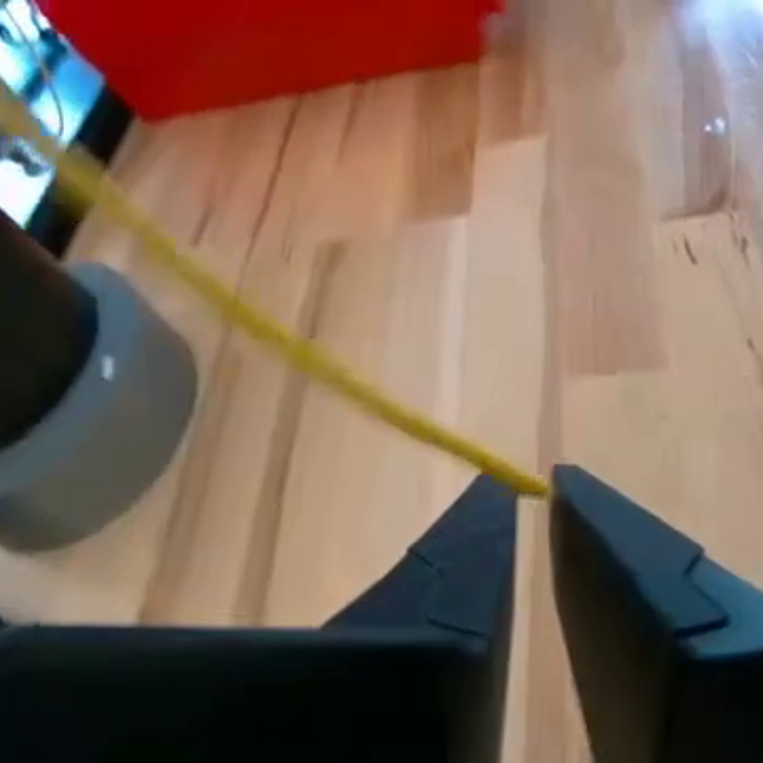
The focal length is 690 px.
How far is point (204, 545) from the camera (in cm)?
29.4
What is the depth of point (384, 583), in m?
0.068
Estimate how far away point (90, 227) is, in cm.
45.6
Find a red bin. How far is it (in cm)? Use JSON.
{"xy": [185, 54], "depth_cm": 45.9}
